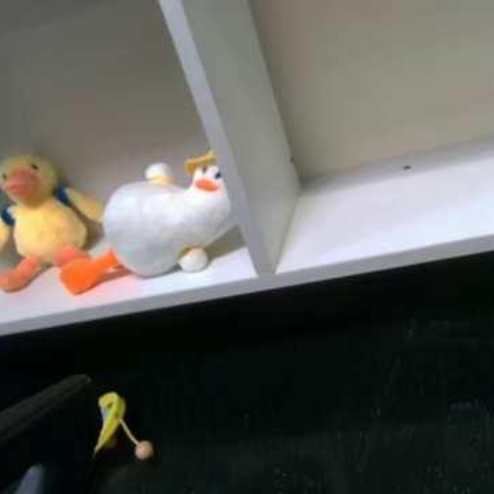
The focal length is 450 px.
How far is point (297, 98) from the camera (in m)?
0.445
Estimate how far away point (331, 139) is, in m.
0.464
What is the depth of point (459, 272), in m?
0.418
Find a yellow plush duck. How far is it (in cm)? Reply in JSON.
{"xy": [43, 220], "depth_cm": 43.1}
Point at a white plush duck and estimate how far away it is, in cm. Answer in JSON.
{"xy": [165, 220], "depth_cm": 34.0}
